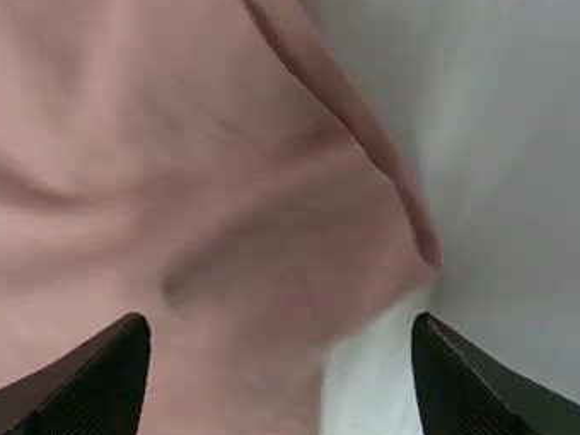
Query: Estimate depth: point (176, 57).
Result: around 0.177 metres
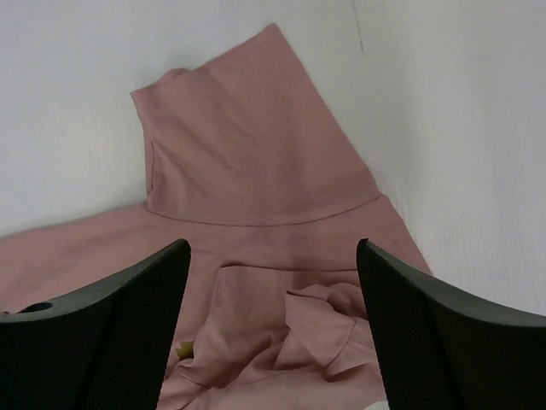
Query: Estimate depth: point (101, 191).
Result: around 0.316 metres
